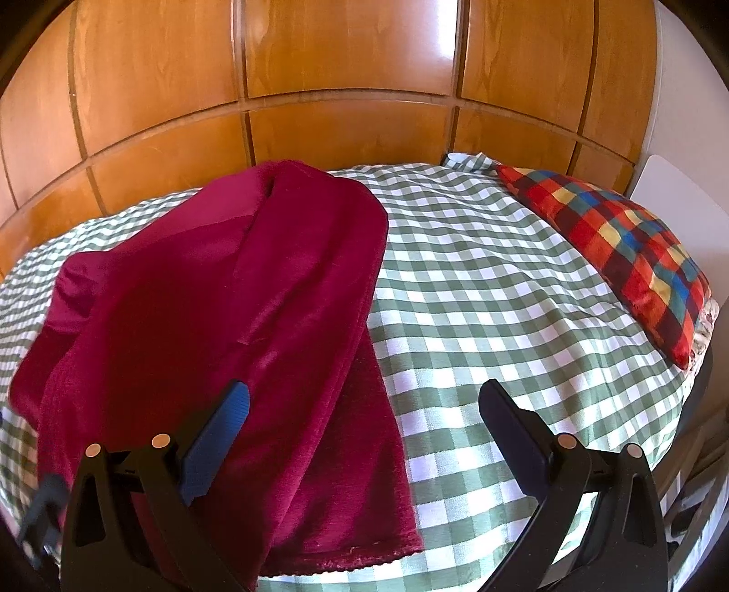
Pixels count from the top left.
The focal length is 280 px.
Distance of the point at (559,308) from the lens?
0.220 meters
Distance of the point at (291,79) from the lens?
0.346 meters
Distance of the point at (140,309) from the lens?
0.166 meters
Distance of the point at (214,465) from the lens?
0.071 meters
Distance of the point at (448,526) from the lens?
0.110 meters
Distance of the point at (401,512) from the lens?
0.107 meters
